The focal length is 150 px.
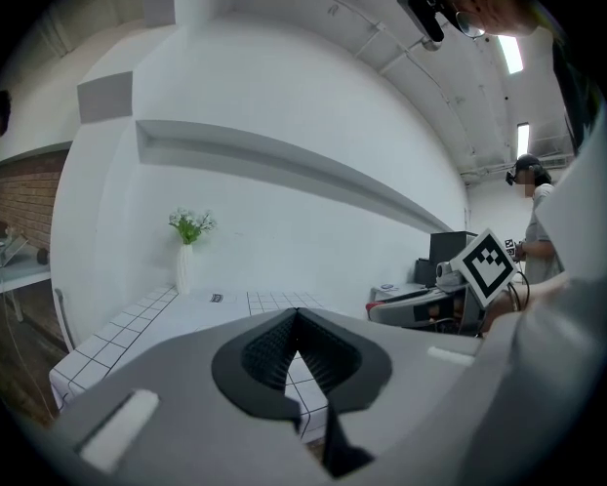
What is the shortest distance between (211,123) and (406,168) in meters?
1.414

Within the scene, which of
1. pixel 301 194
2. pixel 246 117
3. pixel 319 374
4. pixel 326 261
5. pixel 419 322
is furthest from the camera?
pixel 326 261

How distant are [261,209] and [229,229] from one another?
0.601 feet

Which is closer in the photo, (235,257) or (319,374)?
(319,374)

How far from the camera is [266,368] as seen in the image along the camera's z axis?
0.227 ft

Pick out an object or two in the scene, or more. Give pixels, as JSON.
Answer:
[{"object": "brick wall", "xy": [28, 200]}]

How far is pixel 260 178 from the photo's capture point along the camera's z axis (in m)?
0.699

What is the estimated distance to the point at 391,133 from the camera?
0.981 meters

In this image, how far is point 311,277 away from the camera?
2.784 ft

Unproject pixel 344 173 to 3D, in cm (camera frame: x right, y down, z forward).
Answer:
(25.3, -42.3, 82.7)

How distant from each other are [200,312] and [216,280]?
0.244 metres

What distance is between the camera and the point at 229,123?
48.0cm

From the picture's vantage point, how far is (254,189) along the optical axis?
0.690 metres

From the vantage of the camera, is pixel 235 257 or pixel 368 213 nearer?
pixel 235 257

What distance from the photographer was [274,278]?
0.754 m

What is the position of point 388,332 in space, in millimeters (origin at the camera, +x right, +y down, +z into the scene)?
(48, 51, 70)

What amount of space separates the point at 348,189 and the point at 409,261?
103.7cm

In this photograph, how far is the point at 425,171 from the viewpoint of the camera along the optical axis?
49.76 inches
